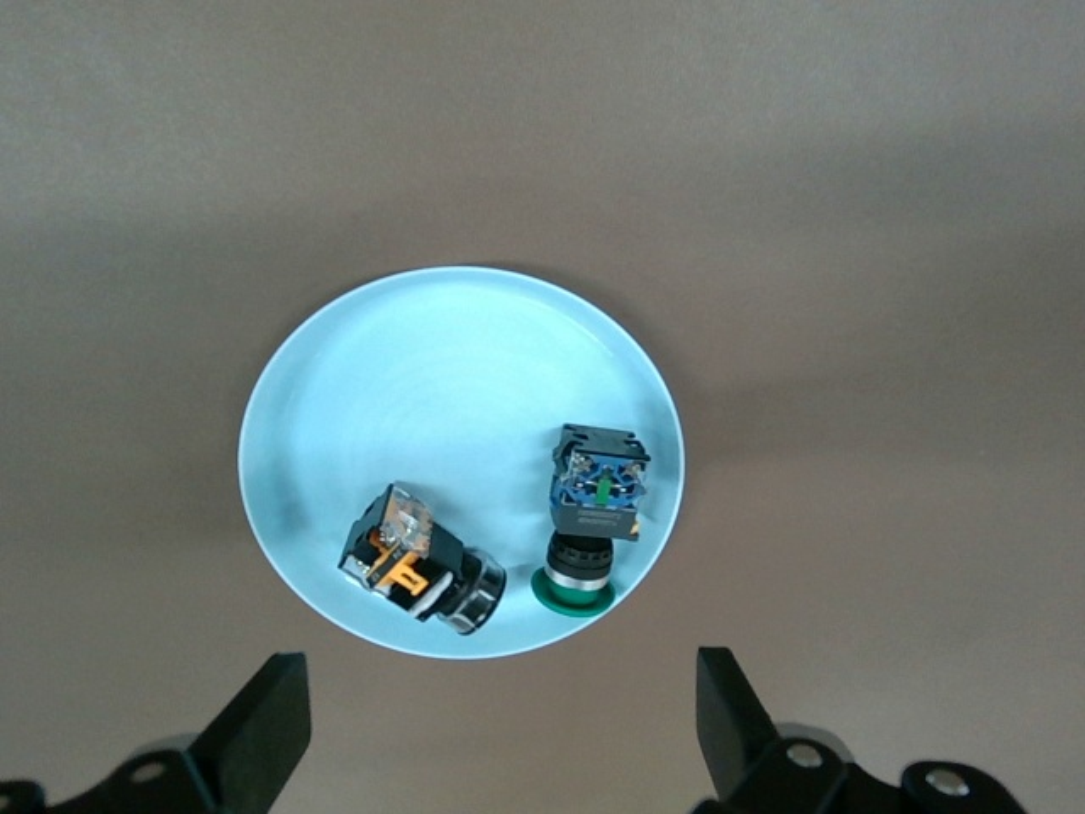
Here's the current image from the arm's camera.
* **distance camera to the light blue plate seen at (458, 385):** 27.8 cm.
